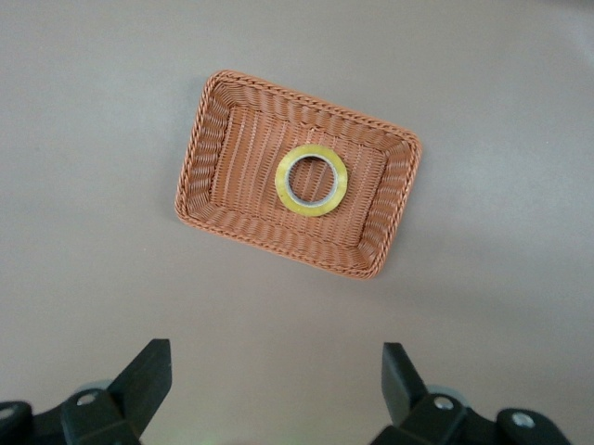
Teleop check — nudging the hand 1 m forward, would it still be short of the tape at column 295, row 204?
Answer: No.
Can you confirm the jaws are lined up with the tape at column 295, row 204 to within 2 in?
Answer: No.
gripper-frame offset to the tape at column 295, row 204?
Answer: Right 0.003 m, up 0.061 m and forward 0.409 m.
